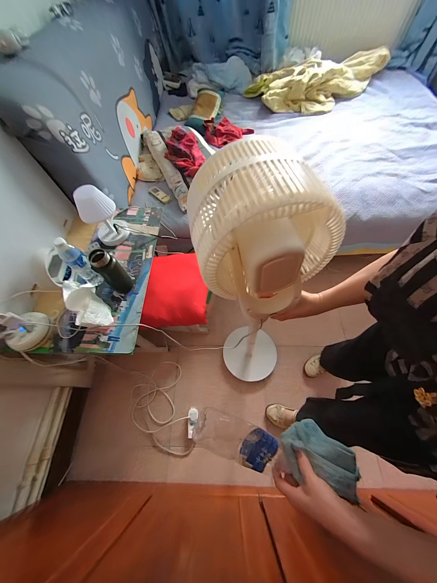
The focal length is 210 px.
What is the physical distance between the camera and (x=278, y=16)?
1391 mm

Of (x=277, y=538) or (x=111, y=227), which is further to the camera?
(x=111, y=227)

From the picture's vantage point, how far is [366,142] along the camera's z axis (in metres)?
1.254

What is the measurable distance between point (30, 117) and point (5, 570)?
4.091 ft

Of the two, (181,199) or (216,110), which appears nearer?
(181,199)

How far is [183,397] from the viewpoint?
1.100 metres

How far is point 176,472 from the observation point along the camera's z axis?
0.926 meters

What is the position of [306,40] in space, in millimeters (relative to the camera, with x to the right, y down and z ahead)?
(665, -1902, 1560)

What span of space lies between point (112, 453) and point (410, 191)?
1956 millimetres

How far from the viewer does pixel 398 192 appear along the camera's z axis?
3.468 ft

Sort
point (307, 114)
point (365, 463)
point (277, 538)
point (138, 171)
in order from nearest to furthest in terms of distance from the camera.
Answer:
1. point (277, 538)
2. point (365, 463)
3. point (138, 171)
4. point (307, 114)

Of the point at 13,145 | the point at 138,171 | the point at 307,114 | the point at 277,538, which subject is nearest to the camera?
the point at 277,538

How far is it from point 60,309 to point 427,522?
4.505 ft

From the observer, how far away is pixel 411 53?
158.4cm

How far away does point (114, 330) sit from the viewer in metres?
0.711

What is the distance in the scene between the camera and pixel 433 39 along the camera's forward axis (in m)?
1.515

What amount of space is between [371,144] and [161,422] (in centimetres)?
196.3

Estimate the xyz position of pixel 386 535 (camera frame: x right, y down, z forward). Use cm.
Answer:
(23.5, 34.2, 28.8)

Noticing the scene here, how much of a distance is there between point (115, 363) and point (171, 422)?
43.3 cm

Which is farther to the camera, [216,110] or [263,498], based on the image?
[216,110]

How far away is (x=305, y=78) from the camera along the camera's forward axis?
54.99 inches

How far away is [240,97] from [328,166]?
101.4 centimetres

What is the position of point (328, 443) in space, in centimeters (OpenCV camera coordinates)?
(21.0, 28.9, 39.2)
